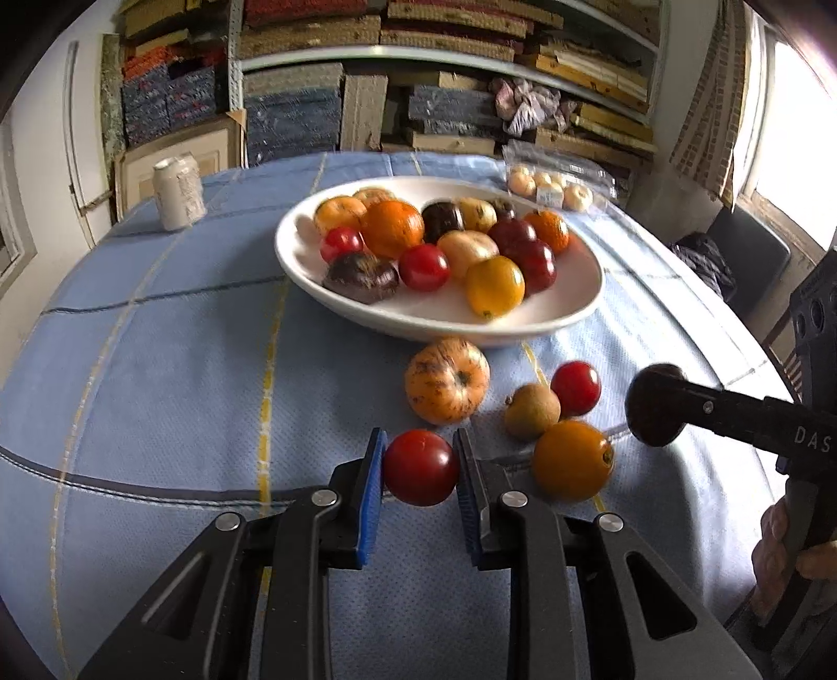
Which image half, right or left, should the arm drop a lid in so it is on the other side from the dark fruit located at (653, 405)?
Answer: Left.
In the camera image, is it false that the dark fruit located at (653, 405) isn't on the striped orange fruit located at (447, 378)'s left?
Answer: No.
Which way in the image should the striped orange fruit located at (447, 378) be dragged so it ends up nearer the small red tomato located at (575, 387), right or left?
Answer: Right.
